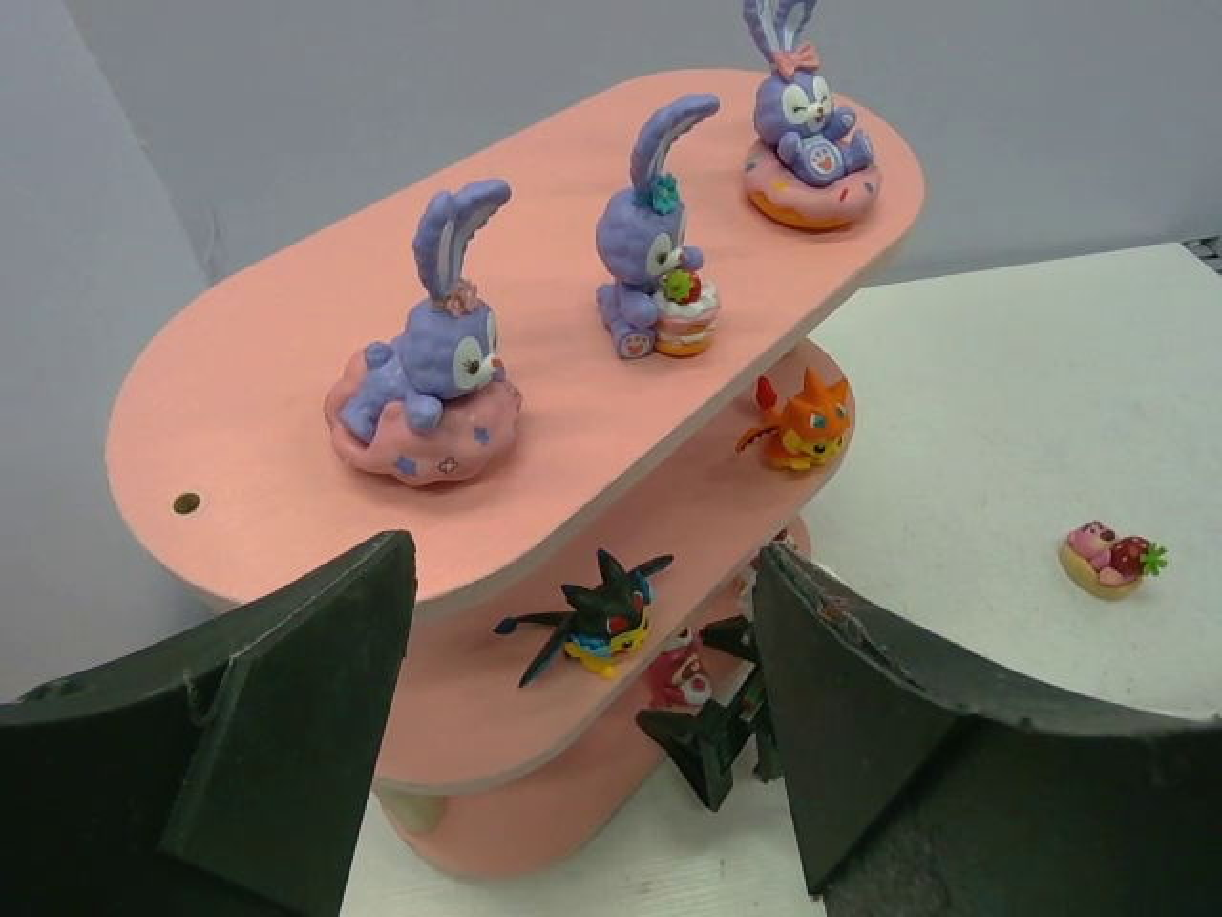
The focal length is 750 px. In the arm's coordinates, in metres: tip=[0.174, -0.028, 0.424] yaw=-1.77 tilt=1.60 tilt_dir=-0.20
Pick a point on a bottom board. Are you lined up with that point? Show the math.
Bottom board: at (516, 830)
Where the gripper would land if lowered straight down: (597, 701)
Offset right in the picture ~ -0.067 m
Offset up in the picture ~ 0.053 m, after correcting for the viewing angle (in raw pixels, the point is below the landing spot)
Picture right, in the arm's axes = (cos(yaw), sin(yaw)) = (cos(-1.77), sin(-1.77)) = (-0.198, -0.980)
Picture up, in the arm's axes = (-sin(yaw), cos(yaw)) = (0.980, -0.198)
Move = offset right * picture right + offset up * picture up = -0.067 * (-0.198, -0.980) + 0.053 * (0.980, -0.198) = (0.065, 0.055) m
Goal = tip + move = (0.174, -0.028) + (0.065, 0.055) = (0.239, 0.027) m
Distance to move = sqrt(0.065**2 + 0.055**2) = 0.085 m
Lined up (within 0.02 m)? 0.085 >= 0.02, so no
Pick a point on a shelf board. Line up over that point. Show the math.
Shelf board: at (218, 409)
Where the gripper would land if lowered straight down: (597, 701)
Offset right in the picture ~ -0.134 m
Offset up in the picture ~ 0.096 m
Picture right, in the arm's axes = (cos(yaw), sin(yaw)) = (cos(-1.77), sin(-1.77)) = (-0.198, -0.980)
Picture up, in the arm's axes = (-sin(yaw), cos(yaw)) = (0.980, -0.198)
Move = offset right * picture right + offset up * picture up = -0.134 * (-0.198, -0.980) + 0.096 * (0.980, -0.198) = (0.121, 0.112) m
Goal = tip + move = (0.174, -0.028) + (0.121, 0.112) = (0.295, 0.084) m
Distance to move = sqrt(0.121**2 + 0.112**2) = 0.165 m
Already lined up (within 0.02 m)? 0.165 >= 0.02, so no
